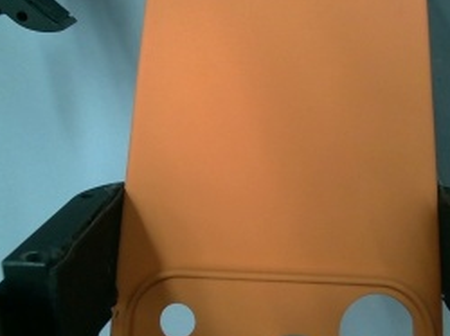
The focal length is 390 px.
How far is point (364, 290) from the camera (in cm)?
7.9
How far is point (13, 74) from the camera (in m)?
0.19
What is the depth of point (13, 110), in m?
0.18
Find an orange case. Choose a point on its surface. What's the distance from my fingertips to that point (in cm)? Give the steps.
Where the fingertips would meet: at (267, 198), depth ~ 11.2 cm
Orange case: at (281, 203), depth ~ 8.2 cm
Ahead = object depth - fingertip depth = 8.2 - 11.2 = -3.0 cm
Right of the fingertips ~ 0.0 cm
Down from the fingertips ~ -0.1 cm
Straight-line distance = sqrt(ahead**2 + right**2 + down**2) = sqrt((-3.0)**2 + 0.0**2 + (-0.1)**2) = 3.0 cm
